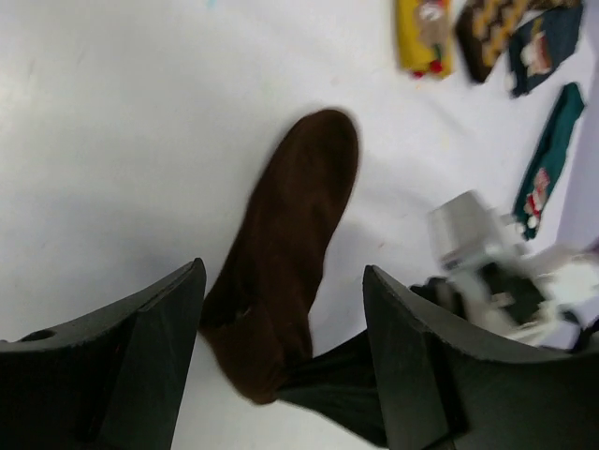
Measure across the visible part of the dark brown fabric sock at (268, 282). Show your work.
Real span ~ 18.9 cm
Edges: (241, 394), (310, 116)
Span in the image = sqrt((310 - 241)**2 + (394 - 116)**2) = 286 px
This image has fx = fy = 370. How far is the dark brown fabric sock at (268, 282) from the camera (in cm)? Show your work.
Distance from the camera = focal length * real span / span in the image = 370 * 18.9 / 286 = 24.5 cm
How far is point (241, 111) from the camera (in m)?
0.23
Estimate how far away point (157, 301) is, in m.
0.10
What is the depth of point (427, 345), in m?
0.07
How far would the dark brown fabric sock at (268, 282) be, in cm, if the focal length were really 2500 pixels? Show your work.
Distance from the camera = focal length * real span / span in the image = 2500 * 18.9 / 286 = 165.2 cm
